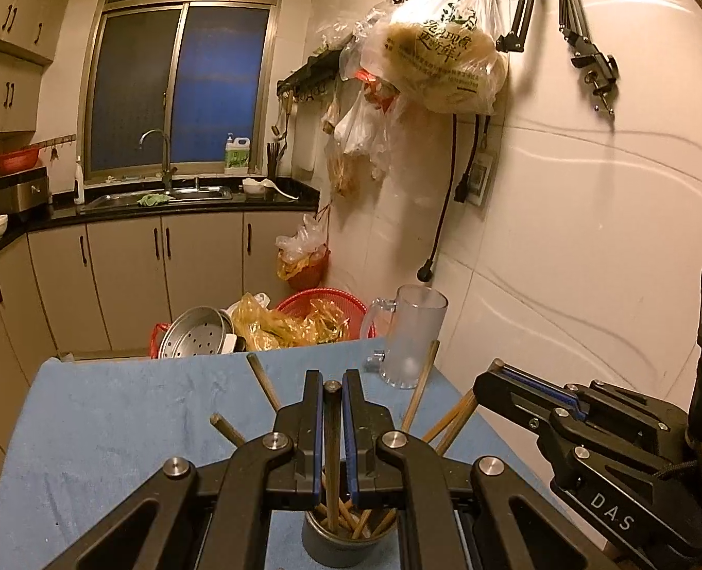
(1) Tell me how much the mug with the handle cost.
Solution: I can't tell the mug's price from a photo.
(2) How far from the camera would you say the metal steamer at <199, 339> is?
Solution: I'd estimate 79.3 cm.
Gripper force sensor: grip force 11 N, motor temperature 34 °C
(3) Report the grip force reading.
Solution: 11 N
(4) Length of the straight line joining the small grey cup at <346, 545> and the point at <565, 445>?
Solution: It's about 17.8 cm.
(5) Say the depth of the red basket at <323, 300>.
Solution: It's about 97.2 cm away.
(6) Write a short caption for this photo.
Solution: Robot gripper over a blue-covered kitchen table
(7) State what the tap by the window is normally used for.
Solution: Running water into the sink
